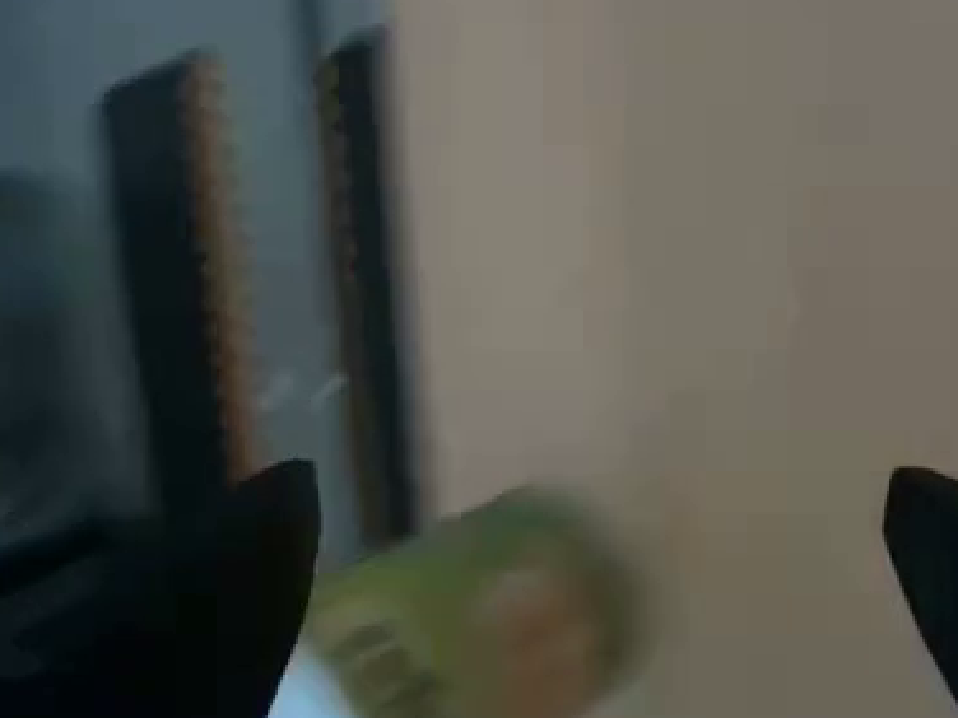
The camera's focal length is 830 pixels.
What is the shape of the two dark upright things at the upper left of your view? Rectangular
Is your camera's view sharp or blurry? Blurry
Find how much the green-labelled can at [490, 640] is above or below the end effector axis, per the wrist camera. down 6.7 centimeters
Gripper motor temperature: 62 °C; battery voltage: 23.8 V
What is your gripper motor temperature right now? It is 62 °C.
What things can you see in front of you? I can see my dark gripper fingers, a green-labelled item, two dark strips with orange-brown edges, and a plain beige surface.
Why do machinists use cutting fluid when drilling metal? It cools and lubricates the drill bit so that it cuts better and lasts longer.
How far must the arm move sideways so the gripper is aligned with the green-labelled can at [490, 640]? left 2.3 centimeters
